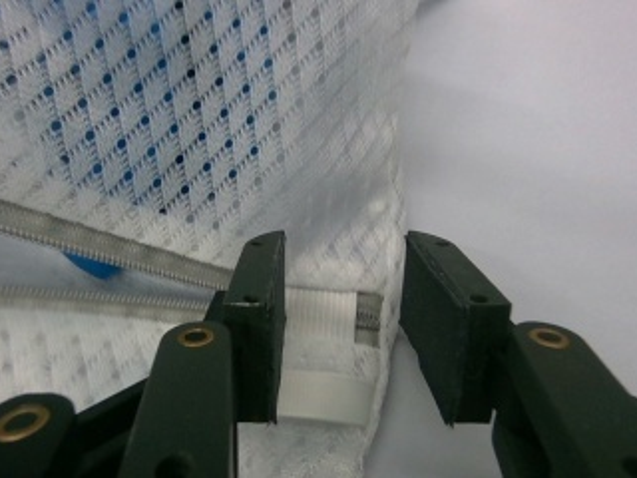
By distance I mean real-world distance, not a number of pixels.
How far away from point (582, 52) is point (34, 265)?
0.704 ft

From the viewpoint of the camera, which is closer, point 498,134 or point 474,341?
point 474,341

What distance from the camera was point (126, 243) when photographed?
0.372 feet

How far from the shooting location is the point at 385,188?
0.410ft

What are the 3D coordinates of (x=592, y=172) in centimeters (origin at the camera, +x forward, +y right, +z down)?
(14.2, 8.9, -2.2)

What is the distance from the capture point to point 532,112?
15.6cm

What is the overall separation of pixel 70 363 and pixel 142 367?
2.2cm

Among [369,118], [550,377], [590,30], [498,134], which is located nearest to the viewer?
[550,377]

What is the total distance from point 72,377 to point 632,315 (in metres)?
0.155

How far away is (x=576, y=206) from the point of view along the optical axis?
0.135m

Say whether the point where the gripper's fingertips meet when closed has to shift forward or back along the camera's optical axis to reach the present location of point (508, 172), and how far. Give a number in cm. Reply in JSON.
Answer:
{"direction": "forward", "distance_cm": 3.0}

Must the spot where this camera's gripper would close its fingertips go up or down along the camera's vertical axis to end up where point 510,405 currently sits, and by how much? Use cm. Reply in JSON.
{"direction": "down", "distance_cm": 2.1}

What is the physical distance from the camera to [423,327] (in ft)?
0.295

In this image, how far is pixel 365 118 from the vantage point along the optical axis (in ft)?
0.392

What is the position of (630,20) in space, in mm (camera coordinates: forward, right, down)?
(183, 130, -91)

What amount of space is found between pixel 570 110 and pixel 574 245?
2.30 inches

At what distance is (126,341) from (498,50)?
0.174 m

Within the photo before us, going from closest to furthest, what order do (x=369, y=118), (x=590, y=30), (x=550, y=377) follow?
(x=550, y=377) < (x=369, y=118) < (x=590, y=30)

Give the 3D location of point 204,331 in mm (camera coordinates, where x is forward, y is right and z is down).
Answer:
(71, -19, 15)

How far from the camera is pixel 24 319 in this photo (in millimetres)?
132

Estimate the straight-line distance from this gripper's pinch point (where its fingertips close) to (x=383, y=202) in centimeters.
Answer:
2.4

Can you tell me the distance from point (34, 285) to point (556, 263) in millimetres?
159

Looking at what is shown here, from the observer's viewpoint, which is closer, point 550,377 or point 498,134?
point 550,377

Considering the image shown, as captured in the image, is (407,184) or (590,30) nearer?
(407,184)

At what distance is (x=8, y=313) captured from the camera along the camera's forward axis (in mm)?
132

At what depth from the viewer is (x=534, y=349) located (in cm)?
6.8

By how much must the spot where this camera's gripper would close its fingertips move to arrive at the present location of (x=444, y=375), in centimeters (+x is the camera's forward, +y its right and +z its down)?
(-3.1, 1.8, 1.9)
